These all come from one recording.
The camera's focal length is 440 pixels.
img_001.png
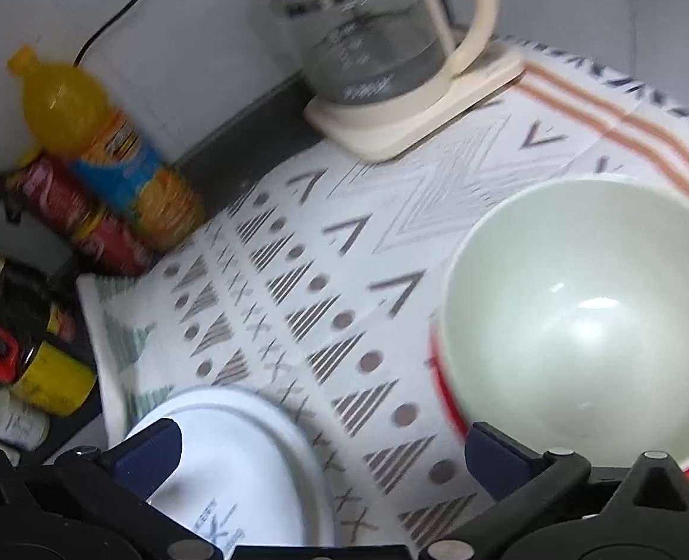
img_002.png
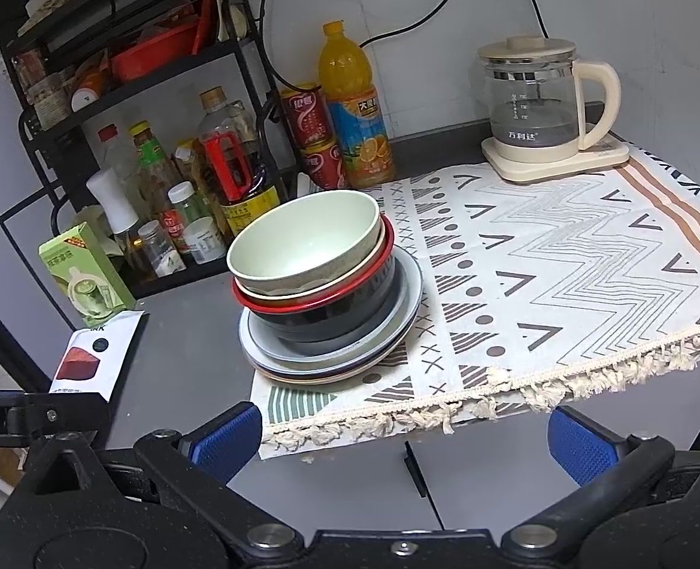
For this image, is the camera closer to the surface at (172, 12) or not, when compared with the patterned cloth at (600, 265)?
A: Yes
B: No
B
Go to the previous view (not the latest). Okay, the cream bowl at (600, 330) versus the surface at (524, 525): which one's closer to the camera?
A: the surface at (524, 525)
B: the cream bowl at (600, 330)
A
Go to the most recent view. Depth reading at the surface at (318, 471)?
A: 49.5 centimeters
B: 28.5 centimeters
A
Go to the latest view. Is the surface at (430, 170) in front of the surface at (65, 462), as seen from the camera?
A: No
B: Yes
A
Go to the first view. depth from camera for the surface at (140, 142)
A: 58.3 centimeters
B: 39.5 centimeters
B
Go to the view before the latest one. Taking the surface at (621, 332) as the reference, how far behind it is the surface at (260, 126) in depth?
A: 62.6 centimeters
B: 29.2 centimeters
B
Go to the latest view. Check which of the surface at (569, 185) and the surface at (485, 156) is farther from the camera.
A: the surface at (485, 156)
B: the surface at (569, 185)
A
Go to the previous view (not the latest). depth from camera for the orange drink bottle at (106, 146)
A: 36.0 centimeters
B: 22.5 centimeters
A
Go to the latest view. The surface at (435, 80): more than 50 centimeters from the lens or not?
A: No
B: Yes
B
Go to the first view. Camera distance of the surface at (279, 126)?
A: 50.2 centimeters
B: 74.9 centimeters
A
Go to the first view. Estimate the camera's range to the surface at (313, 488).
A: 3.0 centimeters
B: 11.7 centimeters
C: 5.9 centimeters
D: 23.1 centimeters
D
